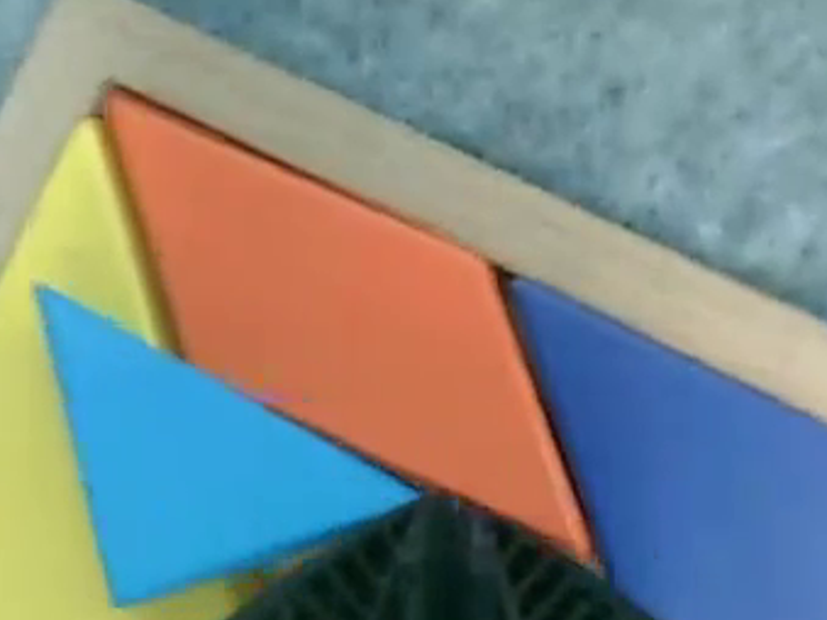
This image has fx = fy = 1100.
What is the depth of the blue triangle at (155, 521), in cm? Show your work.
True span ≈ 2.6 cm
Edge pixels: (114, 597), (229, 388)
Span in the image = √((229 - 114)² + (597 - 388)²) = 239 px
Distance from the camera = focal length × true span / span in the image = 1100 × 2.6 / 239 = 12.0 cm
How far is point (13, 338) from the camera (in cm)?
12.7
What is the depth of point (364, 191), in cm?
12.6
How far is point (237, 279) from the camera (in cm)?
12.5
